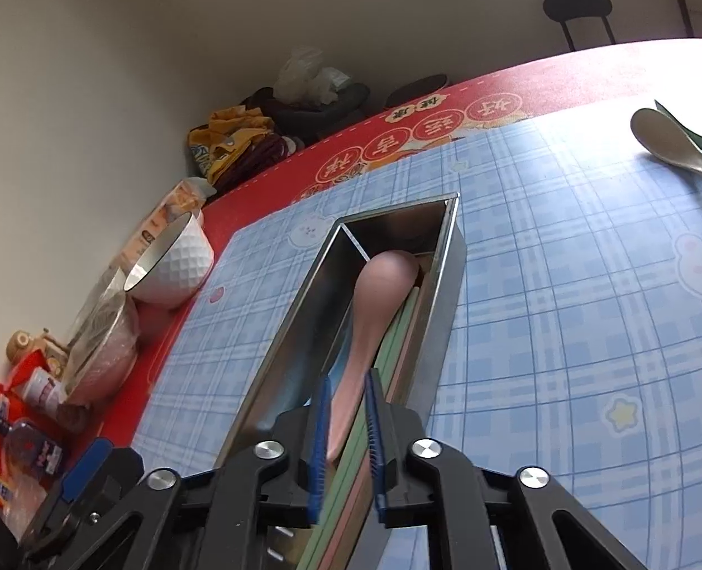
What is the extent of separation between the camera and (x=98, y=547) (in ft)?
0.128

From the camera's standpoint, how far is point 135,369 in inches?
15.74

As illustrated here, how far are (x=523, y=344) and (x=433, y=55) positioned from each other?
1159mm

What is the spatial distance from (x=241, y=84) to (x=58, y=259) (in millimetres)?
965

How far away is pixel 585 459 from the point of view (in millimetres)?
104

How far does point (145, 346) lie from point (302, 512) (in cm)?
46.7

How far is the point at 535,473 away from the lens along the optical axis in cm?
6.1

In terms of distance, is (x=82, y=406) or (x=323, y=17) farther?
(x=323, y=17)

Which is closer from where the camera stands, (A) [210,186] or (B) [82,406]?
(B) [82,406]

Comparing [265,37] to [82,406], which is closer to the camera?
[82,406]

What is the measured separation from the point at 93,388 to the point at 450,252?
0.447 m

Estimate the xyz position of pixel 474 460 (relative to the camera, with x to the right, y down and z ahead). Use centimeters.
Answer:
(5.6, 7.7, 13.2)

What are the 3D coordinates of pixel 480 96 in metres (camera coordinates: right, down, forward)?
(0.168, -0.247, 0.379)

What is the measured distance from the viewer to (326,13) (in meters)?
0.913

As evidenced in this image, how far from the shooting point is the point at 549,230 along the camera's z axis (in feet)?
0.630

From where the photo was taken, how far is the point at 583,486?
0.318ft

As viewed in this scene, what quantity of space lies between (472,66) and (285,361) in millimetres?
1191

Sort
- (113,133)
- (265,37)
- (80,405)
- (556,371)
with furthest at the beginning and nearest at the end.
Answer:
(265,37)
(113,133)
(80,405)
(556,371)

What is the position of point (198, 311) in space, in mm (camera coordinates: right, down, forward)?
(-183, 31, 387)

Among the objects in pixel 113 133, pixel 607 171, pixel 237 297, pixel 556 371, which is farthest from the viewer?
pixel 113 133

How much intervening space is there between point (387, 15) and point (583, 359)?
47.33 inches

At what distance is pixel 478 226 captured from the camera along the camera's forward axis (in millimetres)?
230

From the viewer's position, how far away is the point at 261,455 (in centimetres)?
7.6
